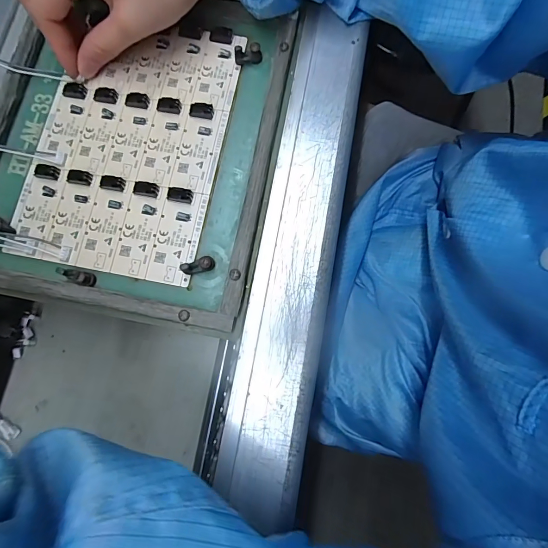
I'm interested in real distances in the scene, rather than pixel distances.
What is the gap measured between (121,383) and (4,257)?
0.488 feet

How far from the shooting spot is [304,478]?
3.361ft

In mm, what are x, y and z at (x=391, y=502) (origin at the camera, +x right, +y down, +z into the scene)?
(315, 612, 1018)

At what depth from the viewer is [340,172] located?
0.242 meters

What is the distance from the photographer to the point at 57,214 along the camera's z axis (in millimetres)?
245

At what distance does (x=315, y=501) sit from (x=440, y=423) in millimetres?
883

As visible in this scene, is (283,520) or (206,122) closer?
(283,520)

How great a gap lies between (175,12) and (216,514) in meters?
0.284

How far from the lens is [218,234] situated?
24.4 cm

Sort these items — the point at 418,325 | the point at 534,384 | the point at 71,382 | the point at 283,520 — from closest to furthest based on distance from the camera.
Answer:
the point at 283,520, the point at 534,384, the point at 71,382, the point at 418,325

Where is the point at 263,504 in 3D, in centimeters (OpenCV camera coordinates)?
(-0.6, 12.7, 20.7)

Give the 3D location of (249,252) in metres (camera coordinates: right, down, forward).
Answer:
(-0.016, -0.014, 0.232)

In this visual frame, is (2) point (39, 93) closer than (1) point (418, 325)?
Yes

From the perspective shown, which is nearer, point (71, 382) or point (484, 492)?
point (484, 492)

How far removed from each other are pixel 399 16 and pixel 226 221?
7.40 inches

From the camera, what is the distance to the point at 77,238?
242 millimetres

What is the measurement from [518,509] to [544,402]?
0.197 ft

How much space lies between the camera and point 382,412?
415 millimetres

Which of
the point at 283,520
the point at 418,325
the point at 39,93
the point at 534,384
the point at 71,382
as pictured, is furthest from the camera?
the point at 418,325

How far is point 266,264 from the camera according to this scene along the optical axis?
0.233 metres

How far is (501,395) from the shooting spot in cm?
24.0

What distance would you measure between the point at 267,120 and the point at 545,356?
0.239 metres

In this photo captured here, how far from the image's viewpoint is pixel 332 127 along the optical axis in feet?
0.803
